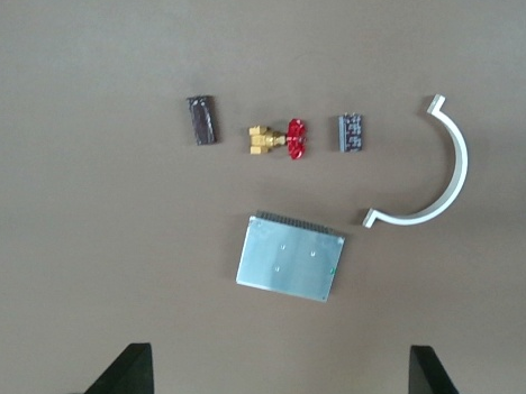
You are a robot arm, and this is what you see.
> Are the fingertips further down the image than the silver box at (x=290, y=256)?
yes
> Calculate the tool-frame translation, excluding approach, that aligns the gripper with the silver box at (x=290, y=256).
left by 14 millimetres, down by 46 millimetres
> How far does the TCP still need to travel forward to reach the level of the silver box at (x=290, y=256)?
427 millimetres
